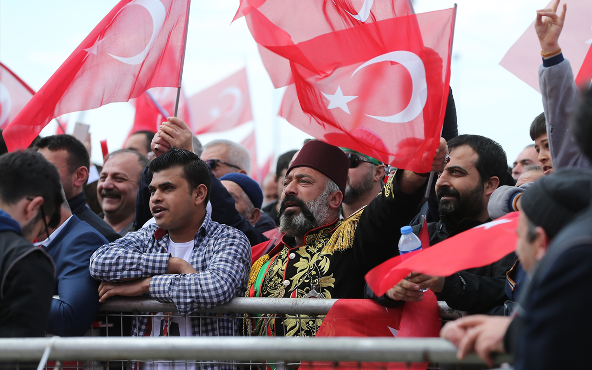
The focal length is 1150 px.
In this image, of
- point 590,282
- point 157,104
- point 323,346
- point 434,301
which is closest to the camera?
point 590,282

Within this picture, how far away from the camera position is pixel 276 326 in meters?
6.99

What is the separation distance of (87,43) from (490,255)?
14.3 ft

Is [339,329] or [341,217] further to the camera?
[341,217]

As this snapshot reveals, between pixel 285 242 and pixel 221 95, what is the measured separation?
1945 cm

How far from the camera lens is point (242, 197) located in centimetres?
1115

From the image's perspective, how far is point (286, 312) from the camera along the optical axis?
6410mm

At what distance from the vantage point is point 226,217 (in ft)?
28.8

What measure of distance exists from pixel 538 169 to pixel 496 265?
2246mm

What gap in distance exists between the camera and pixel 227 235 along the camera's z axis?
24.7 feet

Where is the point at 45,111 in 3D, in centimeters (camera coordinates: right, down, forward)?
(-179, -53, 819)

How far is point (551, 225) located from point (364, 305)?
304 centimetres

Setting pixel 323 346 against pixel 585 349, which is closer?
pixel 585 349

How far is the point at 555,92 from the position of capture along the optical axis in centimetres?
655

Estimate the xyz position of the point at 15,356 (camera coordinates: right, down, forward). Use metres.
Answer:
(-1.04, 0.63, 4.25)

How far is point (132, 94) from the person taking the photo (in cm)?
851

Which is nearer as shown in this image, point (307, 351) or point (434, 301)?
point (307, 351)

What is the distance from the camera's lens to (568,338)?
302cm

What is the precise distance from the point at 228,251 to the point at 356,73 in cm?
139

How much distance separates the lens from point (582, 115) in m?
3.27

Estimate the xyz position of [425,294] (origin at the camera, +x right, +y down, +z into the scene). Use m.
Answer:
(0.72, 0.61, 6.40)

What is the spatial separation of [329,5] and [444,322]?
2370 mm

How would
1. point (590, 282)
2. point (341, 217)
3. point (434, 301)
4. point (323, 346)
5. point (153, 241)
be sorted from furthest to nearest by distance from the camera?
point (341, 217), point (153, 241), point (434, 301), point (323, 346), point (590, 282)
